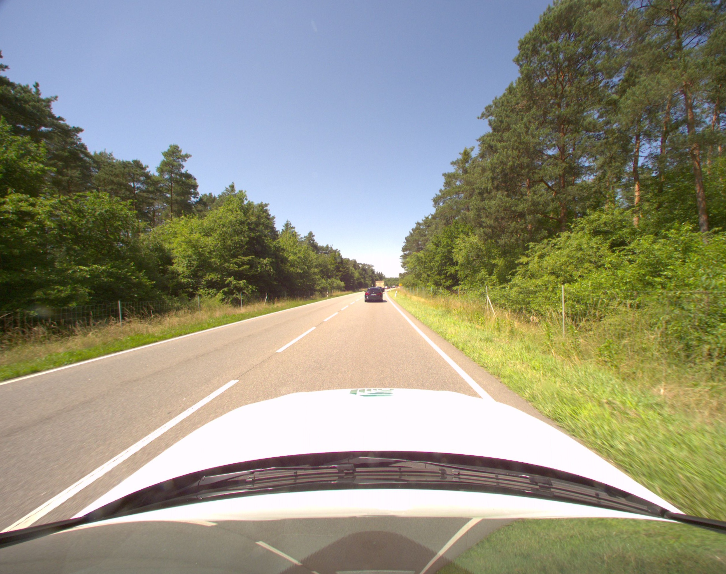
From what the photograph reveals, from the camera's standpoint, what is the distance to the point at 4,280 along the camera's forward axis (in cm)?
1151

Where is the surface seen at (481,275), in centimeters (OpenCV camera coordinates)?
(951, -82, 2273)

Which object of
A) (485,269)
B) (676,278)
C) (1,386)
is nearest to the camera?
(1,386)

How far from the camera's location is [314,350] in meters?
6.60

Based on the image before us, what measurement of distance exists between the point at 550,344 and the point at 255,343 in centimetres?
779

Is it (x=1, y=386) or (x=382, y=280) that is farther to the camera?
(x=382, y=280)

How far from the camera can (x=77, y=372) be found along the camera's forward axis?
512 cm

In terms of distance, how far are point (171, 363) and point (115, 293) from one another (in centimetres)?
1651

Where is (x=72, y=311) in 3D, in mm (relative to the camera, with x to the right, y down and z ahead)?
(-13744, 1195, 12613)

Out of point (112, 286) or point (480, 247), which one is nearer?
point (112, 286)

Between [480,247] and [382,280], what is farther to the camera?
[382,280]

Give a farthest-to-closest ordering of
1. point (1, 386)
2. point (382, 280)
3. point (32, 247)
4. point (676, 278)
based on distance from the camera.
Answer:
point (382, 280), point (32, 247), point (676, 278), point (1, 386)

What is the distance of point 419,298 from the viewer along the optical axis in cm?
2574

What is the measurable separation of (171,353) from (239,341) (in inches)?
68.4

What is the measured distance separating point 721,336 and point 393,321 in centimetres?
900

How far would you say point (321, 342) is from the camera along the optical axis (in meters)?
7.60

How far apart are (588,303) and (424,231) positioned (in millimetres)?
72195

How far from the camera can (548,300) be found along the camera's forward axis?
11512 mm

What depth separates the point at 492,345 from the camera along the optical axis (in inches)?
252

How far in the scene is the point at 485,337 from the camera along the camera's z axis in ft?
23.6

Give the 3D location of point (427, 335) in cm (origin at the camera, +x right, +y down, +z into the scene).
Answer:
(184, 154, 844)

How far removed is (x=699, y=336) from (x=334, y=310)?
50.2 feet

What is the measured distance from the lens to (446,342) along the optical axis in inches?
290
